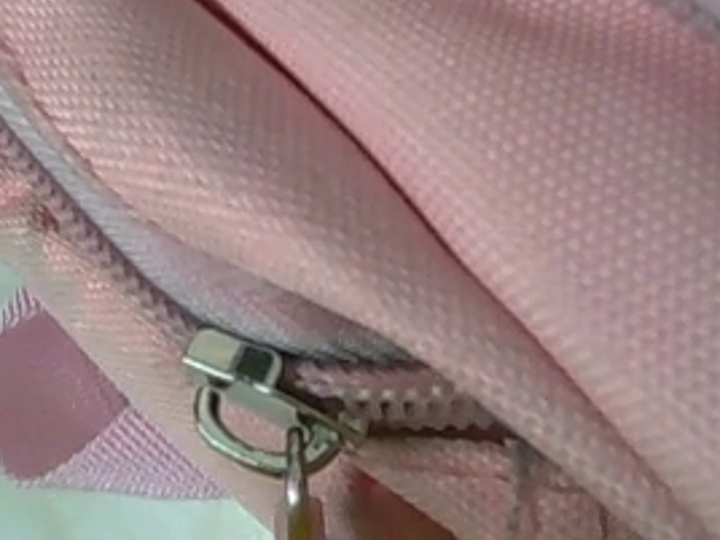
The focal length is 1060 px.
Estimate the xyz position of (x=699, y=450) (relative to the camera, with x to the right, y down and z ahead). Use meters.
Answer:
(0.020, 0.011, 0.064)

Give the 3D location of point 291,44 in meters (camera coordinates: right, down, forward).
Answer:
(-0.005, -0.017, 0.078)

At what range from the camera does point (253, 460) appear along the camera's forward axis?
87 millimetres

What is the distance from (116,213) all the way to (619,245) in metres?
0.039

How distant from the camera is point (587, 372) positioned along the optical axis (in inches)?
2.64

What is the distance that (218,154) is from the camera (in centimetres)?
7.5

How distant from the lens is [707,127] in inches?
2.57

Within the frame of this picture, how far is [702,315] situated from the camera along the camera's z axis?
64 mm

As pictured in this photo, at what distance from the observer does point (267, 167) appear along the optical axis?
74mm

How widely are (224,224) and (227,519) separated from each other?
0.093 m

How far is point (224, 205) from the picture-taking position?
0.245 ft

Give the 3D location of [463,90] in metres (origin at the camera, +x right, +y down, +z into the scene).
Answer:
(0.007, -0.012, 0.070)

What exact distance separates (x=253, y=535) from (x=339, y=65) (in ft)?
0.321

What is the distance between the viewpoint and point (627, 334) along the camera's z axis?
0.065m

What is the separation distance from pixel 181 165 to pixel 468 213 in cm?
2.1

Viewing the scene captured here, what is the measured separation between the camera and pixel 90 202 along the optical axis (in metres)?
0.085
